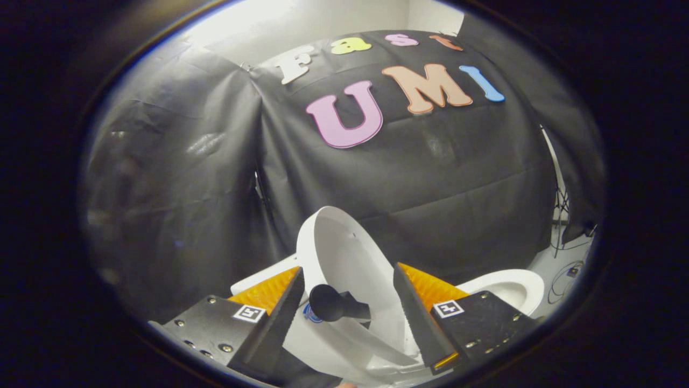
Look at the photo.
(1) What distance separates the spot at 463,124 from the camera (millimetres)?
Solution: Approx. 548 mm
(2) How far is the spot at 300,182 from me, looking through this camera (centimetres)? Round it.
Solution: Approx. 70 cm
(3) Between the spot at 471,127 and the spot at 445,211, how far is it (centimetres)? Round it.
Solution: Approx. 43 cm
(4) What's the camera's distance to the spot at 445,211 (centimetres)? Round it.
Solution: Approx. 59 cm
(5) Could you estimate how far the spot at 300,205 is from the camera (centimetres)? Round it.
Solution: Approx. 68 cm
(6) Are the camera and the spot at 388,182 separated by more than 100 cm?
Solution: No
